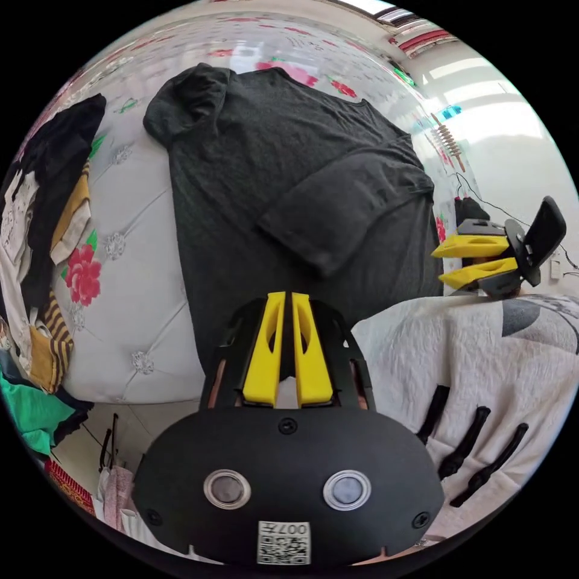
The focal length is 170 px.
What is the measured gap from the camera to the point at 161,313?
159mm

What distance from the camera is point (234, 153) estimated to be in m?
0.165

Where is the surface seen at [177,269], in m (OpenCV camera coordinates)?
(-0.128, -0.027, 0.163)

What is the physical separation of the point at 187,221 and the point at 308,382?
0.196 m

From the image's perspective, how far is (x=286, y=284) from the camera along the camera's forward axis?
0.207 meters

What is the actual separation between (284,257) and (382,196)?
23.1cm

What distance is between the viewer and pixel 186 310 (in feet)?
0.557

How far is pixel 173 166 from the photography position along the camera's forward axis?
141 millimetres

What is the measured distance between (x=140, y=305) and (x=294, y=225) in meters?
0.210

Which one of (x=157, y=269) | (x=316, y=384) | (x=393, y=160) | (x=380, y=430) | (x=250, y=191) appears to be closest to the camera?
(x=380, y=430)

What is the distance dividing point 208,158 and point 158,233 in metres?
0.111

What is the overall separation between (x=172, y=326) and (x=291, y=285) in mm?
152

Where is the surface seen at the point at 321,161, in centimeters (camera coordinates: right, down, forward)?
(4.4, -19.9, 20.8)

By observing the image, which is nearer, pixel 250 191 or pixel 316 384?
pixel 316 384

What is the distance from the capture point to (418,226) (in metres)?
0.310

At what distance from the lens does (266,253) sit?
0.195 metres

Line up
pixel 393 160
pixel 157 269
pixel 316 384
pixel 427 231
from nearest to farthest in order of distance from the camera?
pixel 316 384 < pixel 157 269 < pixel 393 160 < pixel 427 231

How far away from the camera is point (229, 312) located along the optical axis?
0.186 meters

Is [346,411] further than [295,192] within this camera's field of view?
No

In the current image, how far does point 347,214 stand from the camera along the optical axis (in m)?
0.230

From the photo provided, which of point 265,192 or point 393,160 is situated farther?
point 393,160

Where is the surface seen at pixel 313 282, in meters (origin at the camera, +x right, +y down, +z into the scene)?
(0.027, -0.016, 0.219)

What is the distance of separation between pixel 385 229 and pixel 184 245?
1.011 ft
